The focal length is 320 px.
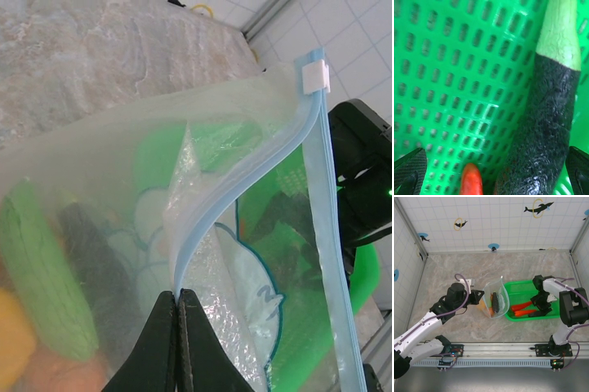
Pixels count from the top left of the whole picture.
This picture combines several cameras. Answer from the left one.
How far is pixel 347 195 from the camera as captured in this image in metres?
0.339

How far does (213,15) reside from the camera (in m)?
0.755

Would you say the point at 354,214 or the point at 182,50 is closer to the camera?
the point at 354,214

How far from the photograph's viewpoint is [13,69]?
0.340m

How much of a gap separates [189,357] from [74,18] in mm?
499

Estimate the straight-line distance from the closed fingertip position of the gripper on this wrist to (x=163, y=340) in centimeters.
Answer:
3.0

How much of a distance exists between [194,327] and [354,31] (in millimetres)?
794

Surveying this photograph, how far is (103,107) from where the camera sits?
40.2 centimetres

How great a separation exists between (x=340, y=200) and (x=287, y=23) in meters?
0.615

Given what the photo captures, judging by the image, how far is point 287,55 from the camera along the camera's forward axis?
79.5cm

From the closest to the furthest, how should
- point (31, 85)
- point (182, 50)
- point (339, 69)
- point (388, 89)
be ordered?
point (31, 85)
point (182, 50)
point (388, 89)
point (339, 69)

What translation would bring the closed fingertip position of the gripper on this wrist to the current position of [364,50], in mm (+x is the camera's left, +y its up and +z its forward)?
(-352, 334, 586)

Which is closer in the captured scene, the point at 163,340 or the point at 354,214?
the point at 163,340

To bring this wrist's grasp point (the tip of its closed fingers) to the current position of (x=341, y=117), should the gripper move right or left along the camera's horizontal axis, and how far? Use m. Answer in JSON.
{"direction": "right", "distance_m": 0.152}

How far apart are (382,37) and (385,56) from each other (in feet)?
0.130

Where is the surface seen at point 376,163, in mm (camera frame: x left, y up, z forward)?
(-174, 32, 322)

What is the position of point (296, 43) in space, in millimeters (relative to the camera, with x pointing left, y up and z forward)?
(-239, 362, 776)

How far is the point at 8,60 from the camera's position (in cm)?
34.1

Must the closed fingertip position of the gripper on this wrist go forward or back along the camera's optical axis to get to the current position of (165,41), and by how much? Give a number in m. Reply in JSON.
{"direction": "forward", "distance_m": 0.460}

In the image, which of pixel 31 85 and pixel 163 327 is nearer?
pixel 163 327

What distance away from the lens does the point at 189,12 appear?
25.99 inches

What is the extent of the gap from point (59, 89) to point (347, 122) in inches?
12.63

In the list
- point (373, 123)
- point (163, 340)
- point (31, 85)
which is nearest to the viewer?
point (163, 340)

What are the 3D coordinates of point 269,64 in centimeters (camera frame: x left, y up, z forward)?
(-18.7, 33.4, 82.8)

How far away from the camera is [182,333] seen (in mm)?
71

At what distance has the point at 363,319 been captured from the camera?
0.590 metres

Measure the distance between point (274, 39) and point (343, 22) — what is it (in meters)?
0.162
